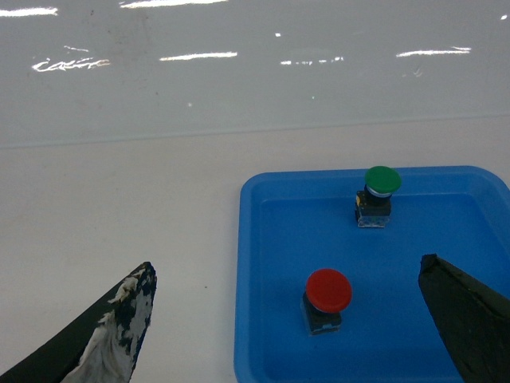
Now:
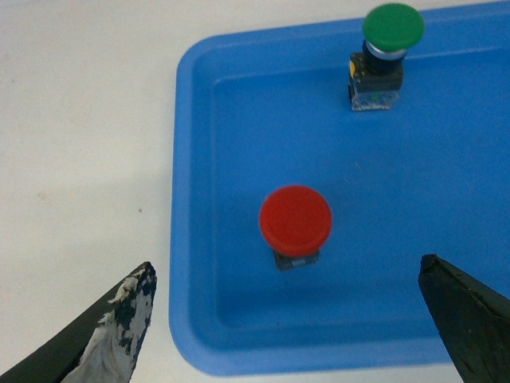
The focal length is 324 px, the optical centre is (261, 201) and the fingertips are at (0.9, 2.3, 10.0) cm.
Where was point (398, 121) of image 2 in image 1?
[390, 235]
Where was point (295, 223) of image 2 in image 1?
[329, 291]
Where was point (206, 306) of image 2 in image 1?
[257, 359]
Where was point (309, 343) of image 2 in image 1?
out of view
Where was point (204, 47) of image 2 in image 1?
[259, 179]
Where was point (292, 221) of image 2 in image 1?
[327, 289]
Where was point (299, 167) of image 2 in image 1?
[323, 263]
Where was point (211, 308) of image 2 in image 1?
[260, 363]
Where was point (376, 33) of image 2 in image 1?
[372, 182]
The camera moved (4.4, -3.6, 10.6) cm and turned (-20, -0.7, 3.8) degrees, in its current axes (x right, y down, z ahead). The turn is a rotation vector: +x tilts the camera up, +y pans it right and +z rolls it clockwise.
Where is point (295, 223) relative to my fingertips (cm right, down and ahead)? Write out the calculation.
Same point in image 1: (329, 291)
Lens distortion: small
Corrected for the turn = (329, 291) rotated by (20, 0.7, -3.8) degrees = (333, 171)
Disparity in y = 171 - 223 = -52 px
Pixels from centre = 171 - 201 = -30 px
Depth = (focal length · move down - pixels from centre · move ahead) / disparity = (324 · (-3.6) - (-30) · 10.6) / (-52) = (-1166.4 - (-318)) / (-52) = -848.4 / (-52) = 16.3 cm
Right of the camera = (x - centre x) · depth / focal length = (295 - 261) · 16.3 / 324 = 1.7 cm
Down from the camera = (y - centre y) · depth / focal length = (223 - 201) · 16.3 / 324 = 1.1 cm
Offset = (right, down, depth) - fingertips = (1.7, 1.1, 16.3) - (0.9, 2.3, 10.0) = (0.8, -1.2, 6.3) cm
Would closing now pinch that exact spot? no
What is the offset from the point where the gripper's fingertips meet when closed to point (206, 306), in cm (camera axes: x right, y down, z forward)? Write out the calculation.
Same point in image 1: (257, 359)
Lens distortion: small
Corrected for the turn = (257, 359) rotated by (20, 0.7, -3.8) degrees = (267, 235)
Disparity in y = 235 - 306 = -71 px
Pixels from centre = 235 - 201 = 34 px
Depth = (focal length · move down - pixels from centre · move ahead) / disparity = (324 · (-3.6) - 34 · 10.6) / (-71) = (-1166.4 - 360.4) / (-71) = -1526.8 / (-71) = 21.5 cm
Right of the camera = (x - centre x) · depth / focal length = (206 - 261) · 21.5 / 324 = -3.6 cm
Down from the camera = (y - centre y) · depth / focal length = (306 - 201) · 21.5 / 324 = 7.0 cm
Offset = (right, down, depth) - fingertips = (-3.6, 7.0, 21.5) - (0.9, 2.3, 10.0) = (-4.5, 4.7, 11.5) cm
Would closing now pinch that exact spot? no
